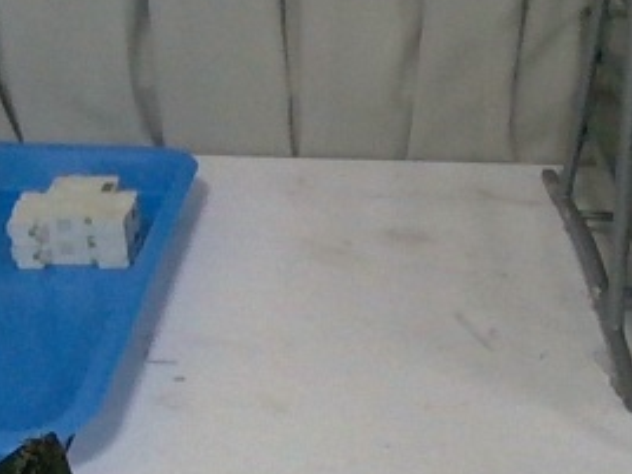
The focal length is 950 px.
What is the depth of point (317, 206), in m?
0.69
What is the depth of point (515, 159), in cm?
74.9
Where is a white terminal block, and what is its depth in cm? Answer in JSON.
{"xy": [81, 222], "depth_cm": 60.5}
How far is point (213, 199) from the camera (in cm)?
69.6
